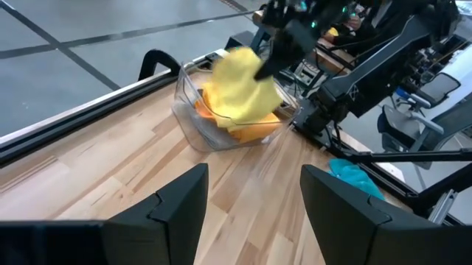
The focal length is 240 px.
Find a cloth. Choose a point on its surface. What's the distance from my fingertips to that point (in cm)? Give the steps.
Where the fingertips would meet: pixel (259, 176), depth ~ 11.0 cm
Cloth: pixel (346, 171), depth ~ 61.3 cm
Forward = object depth - fingertip depth = 61.3 - 11.0 = 50.3 cm
Right of the fingertips ~ 27.2 cm
Down from the fingertips ~ 7.7 cm
Distance = sqrt(forward**2 + right**2 + down**2) = sqrt(50.3**2 + 27.2**2 + 7.7**2) = 57.7 cm
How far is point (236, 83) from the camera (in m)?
0.472
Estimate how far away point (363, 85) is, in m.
0.592
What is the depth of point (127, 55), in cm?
209.4
